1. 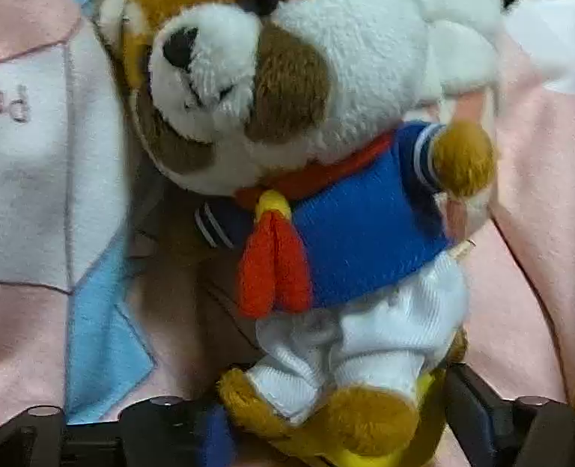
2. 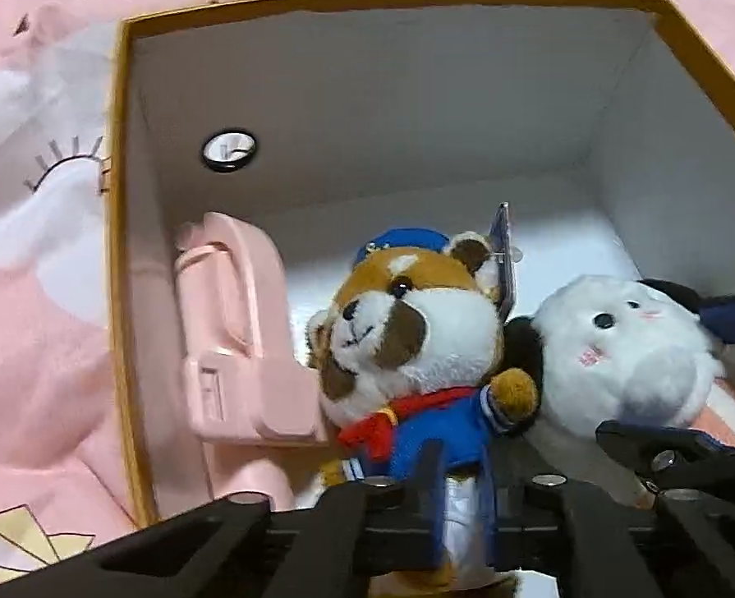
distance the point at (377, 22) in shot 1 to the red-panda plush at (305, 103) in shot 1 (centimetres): 2
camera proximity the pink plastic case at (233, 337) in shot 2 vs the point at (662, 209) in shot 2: pink plastic case at (233, 337) in shot 2
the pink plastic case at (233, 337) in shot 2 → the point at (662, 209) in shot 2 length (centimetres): 19
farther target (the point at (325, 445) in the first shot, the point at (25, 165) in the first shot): point at (325, 445) in the first shot
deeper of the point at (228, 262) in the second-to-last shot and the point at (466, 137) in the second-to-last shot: point at (228, 262) in the second-to-last shot
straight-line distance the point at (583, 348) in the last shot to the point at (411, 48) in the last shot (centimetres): 13
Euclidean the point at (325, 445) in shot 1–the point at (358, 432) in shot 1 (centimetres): 2
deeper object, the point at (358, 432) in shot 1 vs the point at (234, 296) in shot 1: point at (234, 296) in shot 1
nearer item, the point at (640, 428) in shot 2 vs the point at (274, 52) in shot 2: point at (640, 428) in shot 2
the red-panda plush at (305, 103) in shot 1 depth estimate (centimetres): 10
